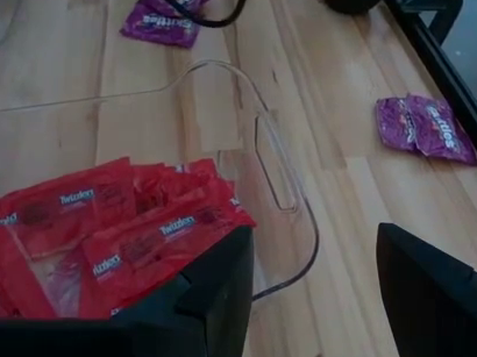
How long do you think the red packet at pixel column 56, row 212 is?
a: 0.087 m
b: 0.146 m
a
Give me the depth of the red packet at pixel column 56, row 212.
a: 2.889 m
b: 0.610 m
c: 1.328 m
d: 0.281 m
d
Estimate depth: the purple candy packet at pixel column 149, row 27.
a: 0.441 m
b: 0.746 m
a
